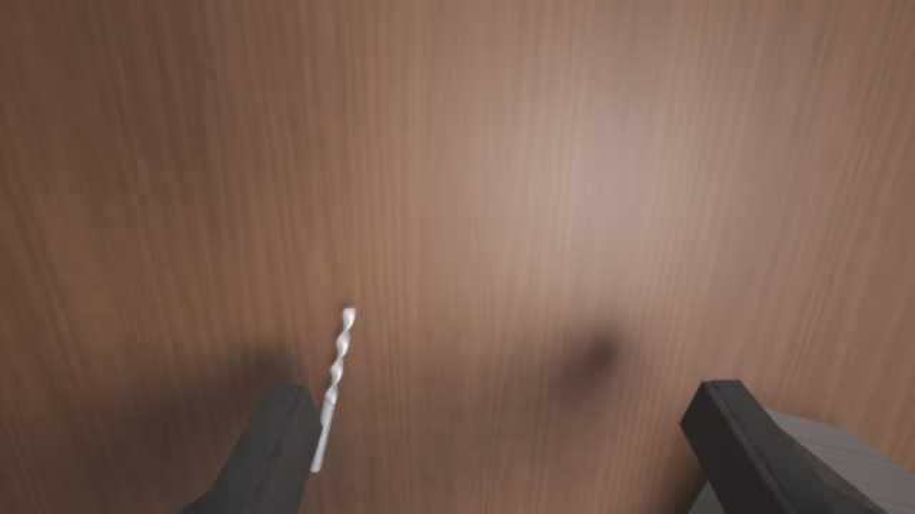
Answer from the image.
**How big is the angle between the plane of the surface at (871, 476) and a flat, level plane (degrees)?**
90

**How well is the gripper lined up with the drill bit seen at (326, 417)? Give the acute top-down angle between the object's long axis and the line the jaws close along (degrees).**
74

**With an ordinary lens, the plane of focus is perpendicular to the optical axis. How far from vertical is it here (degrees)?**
74

